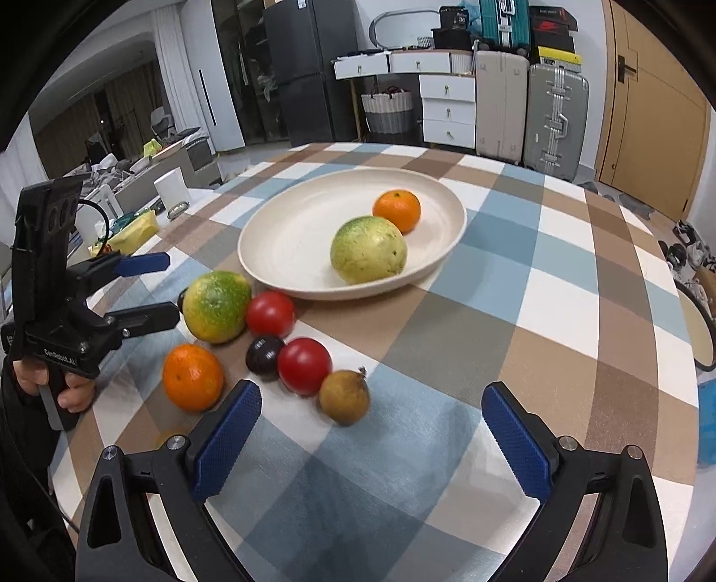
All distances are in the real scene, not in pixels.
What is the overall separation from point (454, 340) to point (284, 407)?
108 mm

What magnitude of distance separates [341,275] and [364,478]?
0.118 m

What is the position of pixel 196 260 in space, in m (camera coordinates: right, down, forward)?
(-0.196, -0.055, 0.260)

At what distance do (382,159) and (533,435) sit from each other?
0.413 m

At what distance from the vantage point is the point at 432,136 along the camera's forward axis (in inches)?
58.72

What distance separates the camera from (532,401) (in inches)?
5.01

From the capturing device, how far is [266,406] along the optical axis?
0.145 metres

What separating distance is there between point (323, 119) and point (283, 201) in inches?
79.17

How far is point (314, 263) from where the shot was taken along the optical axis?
0.722 feet

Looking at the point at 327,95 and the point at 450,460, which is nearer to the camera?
the point at 450,460

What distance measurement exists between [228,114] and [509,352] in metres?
3.391

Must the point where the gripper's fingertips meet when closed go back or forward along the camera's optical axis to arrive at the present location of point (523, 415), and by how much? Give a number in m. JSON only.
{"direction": "back", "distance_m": 0.049}

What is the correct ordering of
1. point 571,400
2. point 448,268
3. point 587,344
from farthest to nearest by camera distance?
point 448,268 > point 587,344 > point 571,400

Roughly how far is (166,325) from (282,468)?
113 mm

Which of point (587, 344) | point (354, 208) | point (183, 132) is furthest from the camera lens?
point (183, 132)

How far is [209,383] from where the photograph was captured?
13.2 cm

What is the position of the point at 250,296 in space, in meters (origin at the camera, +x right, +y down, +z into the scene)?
(-0.081, -0.009, 0.173)

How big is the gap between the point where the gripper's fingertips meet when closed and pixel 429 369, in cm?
3.9

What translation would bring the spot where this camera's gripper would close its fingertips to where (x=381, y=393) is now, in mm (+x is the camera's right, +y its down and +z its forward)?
(4, 9, 15)

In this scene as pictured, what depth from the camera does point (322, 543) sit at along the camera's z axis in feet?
0.305

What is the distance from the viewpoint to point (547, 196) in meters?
0.273

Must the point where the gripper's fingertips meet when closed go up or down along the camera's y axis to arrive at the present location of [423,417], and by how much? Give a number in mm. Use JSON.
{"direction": "down", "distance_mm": 19}

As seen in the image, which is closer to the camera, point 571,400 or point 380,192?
point 571,400

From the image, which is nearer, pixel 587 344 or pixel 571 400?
pixel 571 400

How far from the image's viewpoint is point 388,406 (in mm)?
139

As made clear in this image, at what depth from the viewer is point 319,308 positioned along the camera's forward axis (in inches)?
7.50

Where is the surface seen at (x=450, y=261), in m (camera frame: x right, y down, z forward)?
(0.062, -0.038, 0.207)
